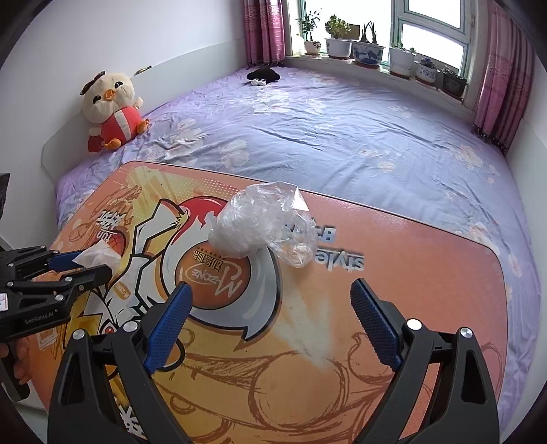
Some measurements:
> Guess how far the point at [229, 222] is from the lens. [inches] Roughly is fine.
5 inches
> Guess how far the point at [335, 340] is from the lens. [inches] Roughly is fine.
5 inches
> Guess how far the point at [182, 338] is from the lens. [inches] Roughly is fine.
5 inches
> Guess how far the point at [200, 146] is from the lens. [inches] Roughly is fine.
29 inches
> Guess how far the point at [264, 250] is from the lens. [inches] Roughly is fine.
6 inches
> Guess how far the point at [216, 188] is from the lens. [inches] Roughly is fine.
9 inches
